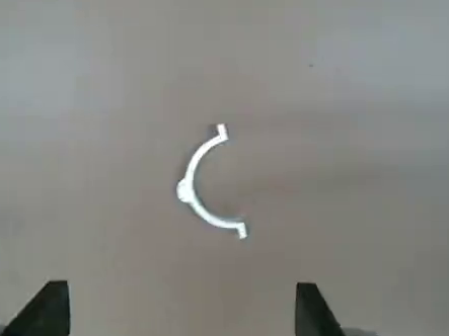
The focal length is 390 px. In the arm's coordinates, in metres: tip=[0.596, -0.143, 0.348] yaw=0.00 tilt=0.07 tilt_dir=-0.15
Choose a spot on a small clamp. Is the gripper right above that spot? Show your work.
Small clamp: pixel (185, 189)
Spot straight below the gripper: (185, 163)
Gap right in the image ≈ 0.000 m
Gap up in the image ≈ -0.033 m
Image right, in the arm's axes = (cos(yaw), sin(yaw)) = (cos(0.00), sin(0.00)) = (1.000, 0.000)
Image up, in the arm's axes = (-sin(yaw), cos(yaw)) = (0.000, 1.000)
Move = gap right × image right + gap up × image up = 0.000 × (1.000, 0.000) + (-0.033) × (0.000, 1.000) = (0.000, -0.033) m
Goal = tip + move = (0.596, -0.143) + (0.000, -0.033) = (0.596, -0.176) m
Distance to move = √(0.000² + (-0.033)²) = 0.033 m
Lined up (within 0.02 m)? 0.033 ≥ 0.02, so no
